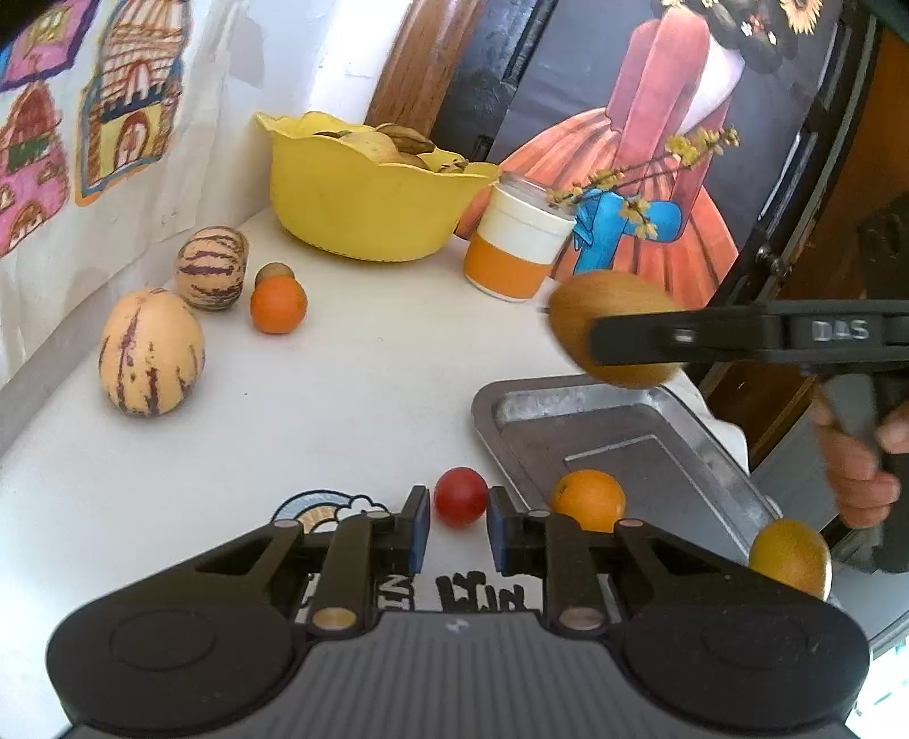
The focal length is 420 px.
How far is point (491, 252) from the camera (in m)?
0.356
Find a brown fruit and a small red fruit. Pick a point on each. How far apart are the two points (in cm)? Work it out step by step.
Brown fruit: pixel (601, 293), depth ≈ 15.7 cm
Small red fruit: pixel (459, 493), depth ≈ 15.6 cm
Difference across the image ≈ 9.5 cm
Depth difference = 15.7 - 15.6 = 0.1 cm
Total distance = sqrt(difference across the image^2 + depth difference^2) = sqrt(9.5^2 + 0.1^2) = 9.5 cm
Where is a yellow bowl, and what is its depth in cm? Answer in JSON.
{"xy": [351, 206], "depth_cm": 26.9}
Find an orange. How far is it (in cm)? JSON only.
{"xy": [279, 298], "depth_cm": 21.1}
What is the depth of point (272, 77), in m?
0.248
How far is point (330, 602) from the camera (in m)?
0.062
